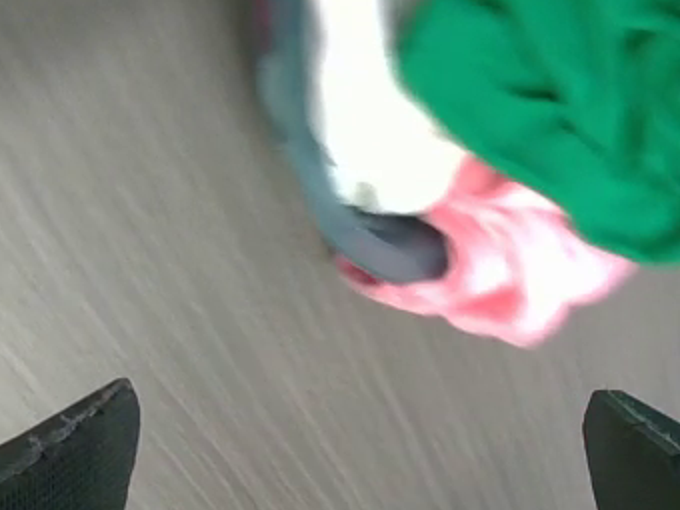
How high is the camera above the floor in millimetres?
321

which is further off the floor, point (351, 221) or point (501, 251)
point (501, 251)

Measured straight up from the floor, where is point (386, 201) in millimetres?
76

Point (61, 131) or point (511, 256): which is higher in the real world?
point (511, 256)

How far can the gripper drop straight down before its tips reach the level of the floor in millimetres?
215

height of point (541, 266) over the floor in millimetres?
98

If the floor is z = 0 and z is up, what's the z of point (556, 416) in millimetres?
0

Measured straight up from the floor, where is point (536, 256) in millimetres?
99

